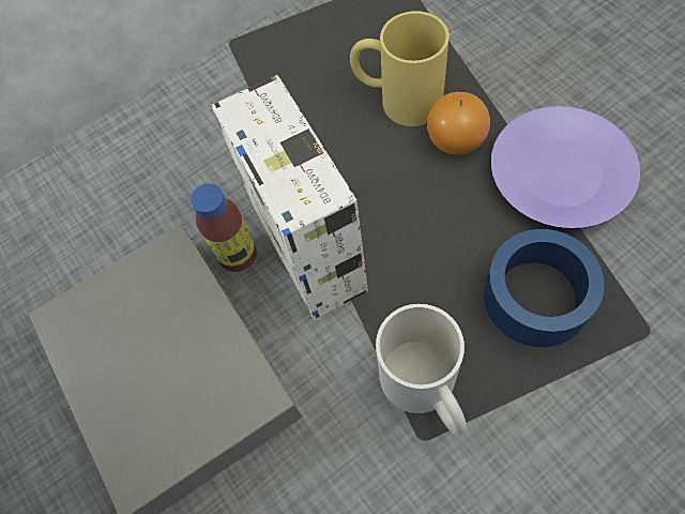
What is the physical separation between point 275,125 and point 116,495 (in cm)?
33.7

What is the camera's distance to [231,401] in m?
0.558

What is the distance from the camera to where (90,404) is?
1.863 feet

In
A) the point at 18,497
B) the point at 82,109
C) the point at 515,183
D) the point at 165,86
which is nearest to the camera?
the point at 18,497

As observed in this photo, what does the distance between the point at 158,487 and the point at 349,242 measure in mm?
261

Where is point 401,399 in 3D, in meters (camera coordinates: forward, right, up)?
(0.557, 0.052, -0.126)

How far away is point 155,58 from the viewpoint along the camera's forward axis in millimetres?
1021

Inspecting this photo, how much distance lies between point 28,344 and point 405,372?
0.390 metres

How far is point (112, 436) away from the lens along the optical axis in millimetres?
554

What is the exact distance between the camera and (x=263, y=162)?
1.649 ft

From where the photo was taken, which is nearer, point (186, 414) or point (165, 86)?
point (186, 414)

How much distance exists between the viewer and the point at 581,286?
606 millimetres

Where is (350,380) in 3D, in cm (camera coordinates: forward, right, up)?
(61.1, 0.8, -12.0)

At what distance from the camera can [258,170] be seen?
50.0cm

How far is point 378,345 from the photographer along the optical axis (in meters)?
0.521

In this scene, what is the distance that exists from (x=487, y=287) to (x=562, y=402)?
0.125 m

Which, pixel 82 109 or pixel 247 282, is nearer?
pixel 247 282
